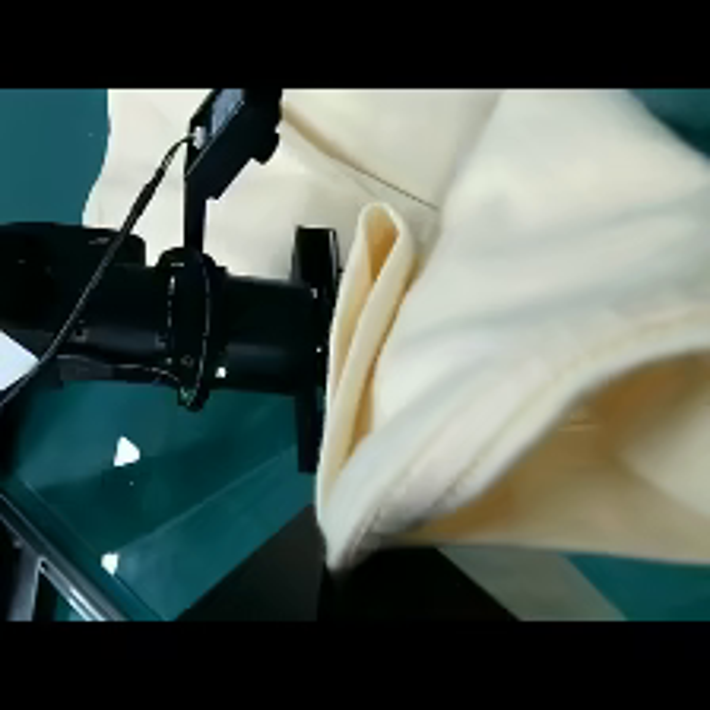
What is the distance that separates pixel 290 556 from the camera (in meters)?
0.130

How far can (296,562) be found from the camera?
12.7 centimetres

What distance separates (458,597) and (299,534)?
1.45 inches

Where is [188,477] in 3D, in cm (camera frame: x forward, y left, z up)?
(57.6, 9.5, -6.6)

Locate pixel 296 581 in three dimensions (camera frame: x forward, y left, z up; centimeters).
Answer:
(12.1, 0.2, -3.1)

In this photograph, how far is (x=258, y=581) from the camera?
0.396 ft

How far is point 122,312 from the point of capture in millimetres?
317

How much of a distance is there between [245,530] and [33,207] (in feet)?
1.114

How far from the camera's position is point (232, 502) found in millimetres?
548

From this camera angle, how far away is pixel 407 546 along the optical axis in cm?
13.1

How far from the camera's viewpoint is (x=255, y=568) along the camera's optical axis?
12.5 centimetres

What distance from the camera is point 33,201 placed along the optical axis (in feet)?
2.077

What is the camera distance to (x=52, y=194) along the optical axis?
2.023 ft

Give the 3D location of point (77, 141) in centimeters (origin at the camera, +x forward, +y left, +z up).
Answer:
(58.8, 18.6, 20.5)
